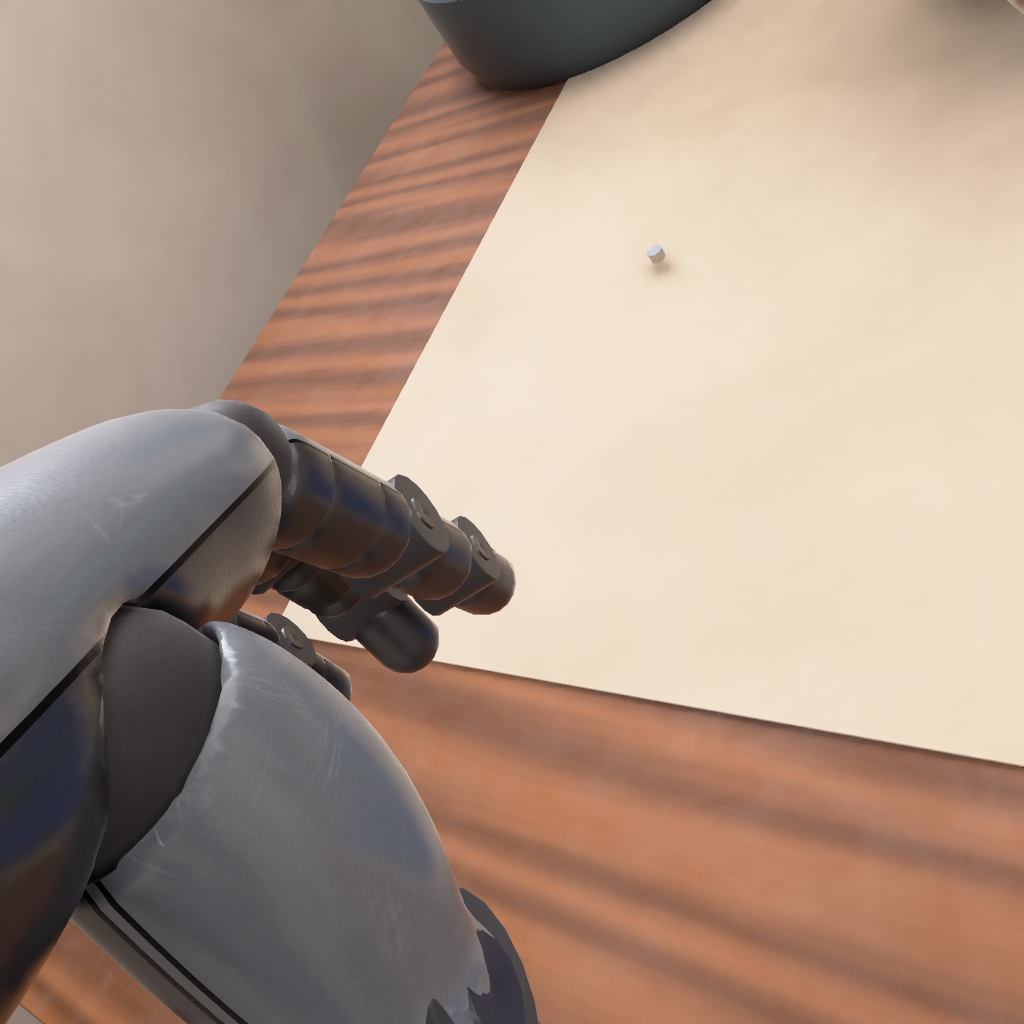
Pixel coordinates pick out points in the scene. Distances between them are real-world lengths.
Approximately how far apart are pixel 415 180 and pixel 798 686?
80.8cm

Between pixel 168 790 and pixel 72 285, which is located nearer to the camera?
pixel 168 790

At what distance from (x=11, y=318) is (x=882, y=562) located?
5.060ft

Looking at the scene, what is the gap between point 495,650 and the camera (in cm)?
60.5

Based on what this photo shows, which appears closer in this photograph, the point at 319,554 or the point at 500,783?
the point at 319,554

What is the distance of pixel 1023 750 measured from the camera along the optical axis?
40.8 centimetres

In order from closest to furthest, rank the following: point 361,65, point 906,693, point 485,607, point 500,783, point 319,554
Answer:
1. point 319,554
2. point 485,607
3. point 906,693
4. point 500,783
5. point 361,65

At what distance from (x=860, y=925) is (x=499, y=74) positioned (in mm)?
939

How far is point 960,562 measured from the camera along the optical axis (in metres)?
0.471

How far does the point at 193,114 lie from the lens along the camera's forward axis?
6.012ft

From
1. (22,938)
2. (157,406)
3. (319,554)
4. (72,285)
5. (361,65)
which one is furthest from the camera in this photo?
(361,65)

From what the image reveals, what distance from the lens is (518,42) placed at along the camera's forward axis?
990 mm

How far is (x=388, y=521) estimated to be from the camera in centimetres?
16.2

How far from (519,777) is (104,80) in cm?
165.0

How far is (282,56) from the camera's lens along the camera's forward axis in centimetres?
198.7

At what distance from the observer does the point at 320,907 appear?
0.276 feet

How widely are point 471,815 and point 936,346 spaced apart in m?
0.384

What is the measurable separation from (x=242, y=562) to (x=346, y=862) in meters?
0.038

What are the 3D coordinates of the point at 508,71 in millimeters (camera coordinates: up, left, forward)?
(481, 4, 1035)

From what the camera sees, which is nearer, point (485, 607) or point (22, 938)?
point (22, 938)

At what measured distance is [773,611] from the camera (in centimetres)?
51.2

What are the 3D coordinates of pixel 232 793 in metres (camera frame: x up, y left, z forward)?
(-0.024, 0.024, 0.081)

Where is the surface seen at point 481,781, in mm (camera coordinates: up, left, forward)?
(-158, 18, 557)
